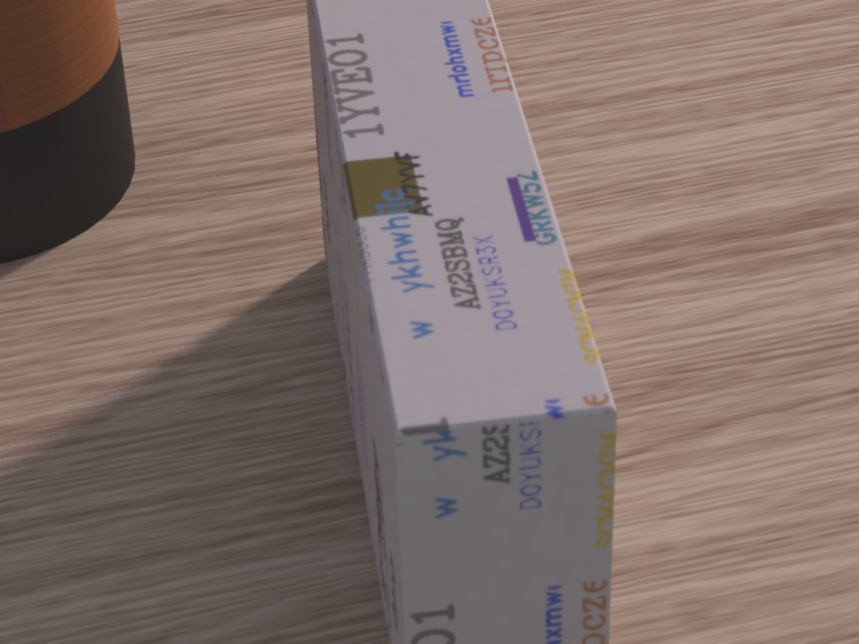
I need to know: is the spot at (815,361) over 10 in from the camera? yes
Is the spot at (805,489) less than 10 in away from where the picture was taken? no
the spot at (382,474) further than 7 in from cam yes
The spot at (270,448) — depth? 20.5 in
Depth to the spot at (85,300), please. 22.3 in
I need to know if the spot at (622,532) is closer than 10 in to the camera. no
